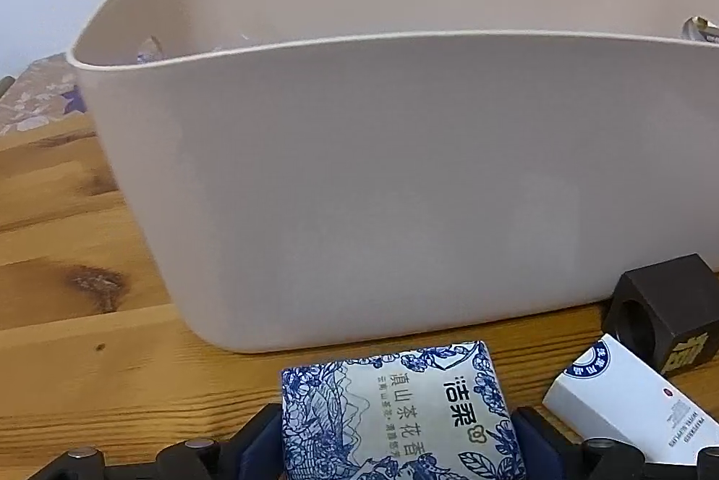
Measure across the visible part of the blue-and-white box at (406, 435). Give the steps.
Actual size ≈ 6.0 cm
Opposite edges: (284, 453), (511, 421)
Apparent size = sqrt((511 - 284)^2 + (453 - 421)^2) = 229 px
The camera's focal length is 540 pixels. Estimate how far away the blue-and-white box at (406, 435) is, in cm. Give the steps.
Distance from the camera = focal length * actual size / apparent size = 540 * 6.0 / 229 = 14.1 cm
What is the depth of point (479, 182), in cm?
14.2
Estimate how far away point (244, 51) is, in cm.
10.1
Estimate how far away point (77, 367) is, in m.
0.190
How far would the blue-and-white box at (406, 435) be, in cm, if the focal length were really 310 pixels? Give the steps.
Distance from the camera = focal length * actual size / apparent size = 310 * 6.0 / 229 = 8.1 cm
